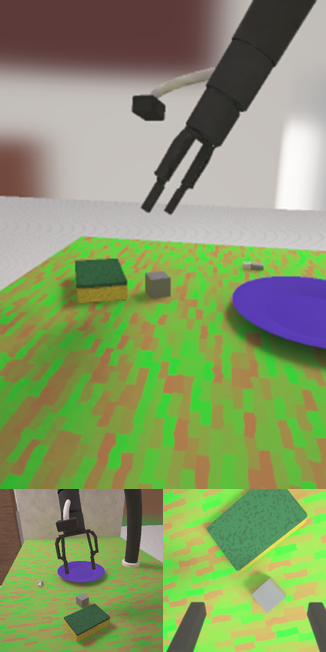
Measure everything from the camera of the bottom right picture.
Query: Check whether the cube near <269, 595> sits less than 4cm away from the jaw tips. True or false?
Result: False.
